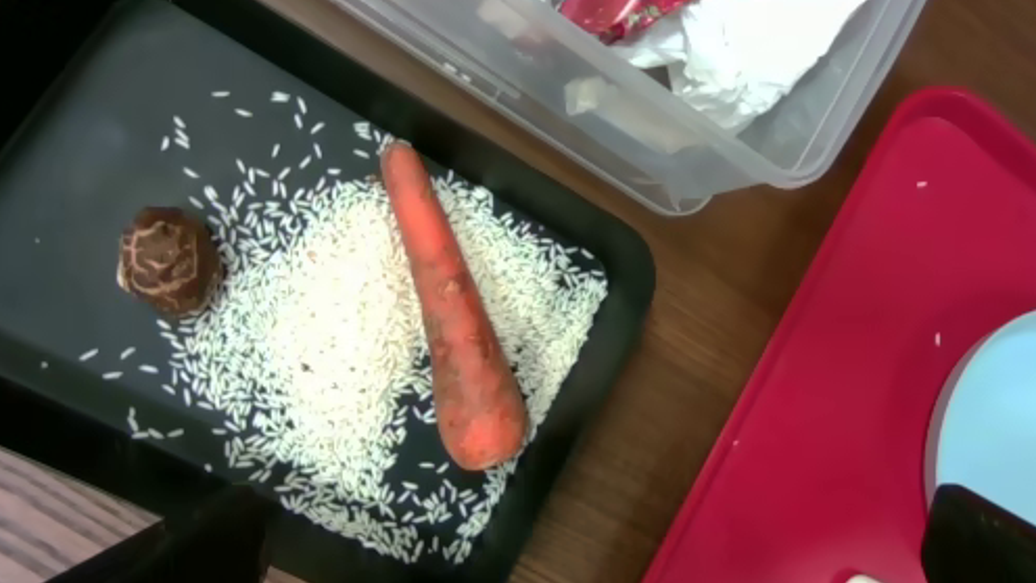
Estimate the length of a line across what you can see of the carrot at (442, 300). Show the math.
Physical size: about 14.3 cm
Edges: (391, 146), (496, 463)
Size in the image = sqrt((496 - 391)^2 + (463 - 146)^2) = 334 px
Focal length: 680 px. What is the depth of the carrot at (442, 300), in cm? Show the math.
Distance = focal length * physical size / size in the image = 680 * 14.3 / 334 = 29.1 cm
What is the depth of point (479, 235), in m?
0.317
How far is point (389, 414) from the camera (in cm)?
30.0
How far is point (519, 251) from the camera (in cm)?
32.3
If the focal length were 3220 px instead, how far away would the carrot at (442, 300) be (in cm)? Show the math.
Distance = focal length * physical size / size in the image = 3220 * 14.3 / 334 = 137.9 cm
